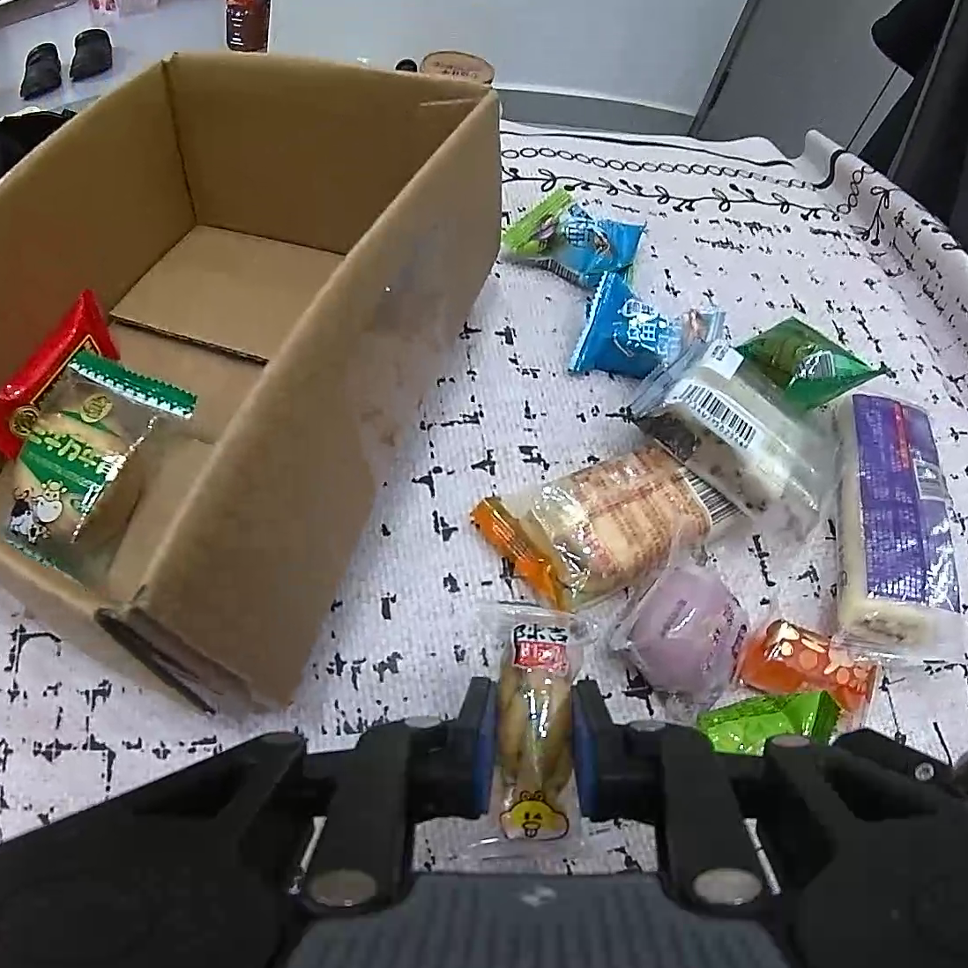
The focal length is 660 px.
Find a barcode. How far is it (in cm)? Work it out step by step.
Position in the image: (706, 402)
Edges: (684, 388), (753, 441)
Span in the image = √((753 − 684)² + (441 − 388)²) = 87 px
Physical span ≈ 2.9 cm
Distance = focal length × physical span / span in the image = 660 × 2.9 / 87 = 22.0 cm
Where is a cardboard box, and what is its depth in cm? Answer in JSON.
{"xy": [285, 231], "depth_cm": 25.2}
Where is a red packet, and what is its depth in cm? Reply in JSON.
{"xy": [5, 418], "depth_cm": 17.4}
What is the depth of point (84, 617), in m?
0.093
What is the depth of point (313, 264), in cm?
25.3
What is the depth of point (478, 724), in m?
0.112
